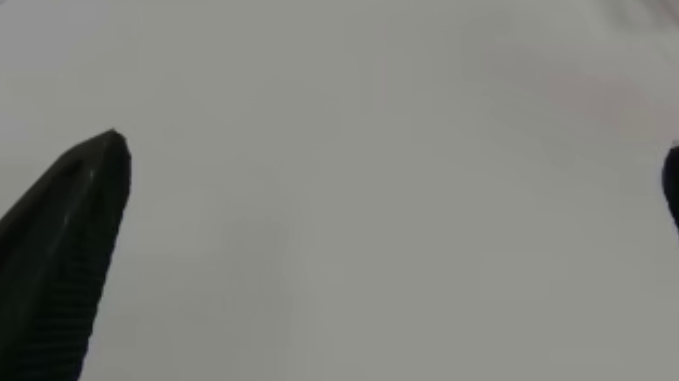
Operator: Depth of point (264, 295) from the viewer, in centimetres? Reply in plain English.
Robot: Relative to the camera, point (264, 295) sits at a depth of 30.2 centimetres.
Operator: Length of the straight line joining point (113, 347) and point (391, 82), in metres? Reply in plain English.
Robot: From point (113, 347) to point (391, 82) it is 0.219 metres.
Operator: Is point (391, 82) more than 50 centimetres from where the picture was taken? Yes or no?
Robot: no
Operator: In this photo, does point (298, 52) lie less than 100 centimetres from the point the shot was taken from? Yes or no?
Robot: yes
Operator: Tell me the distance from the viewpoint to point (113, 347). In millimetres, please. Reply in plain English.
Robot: The camera sees point (113, 347) at a depth of 284 millimetres.
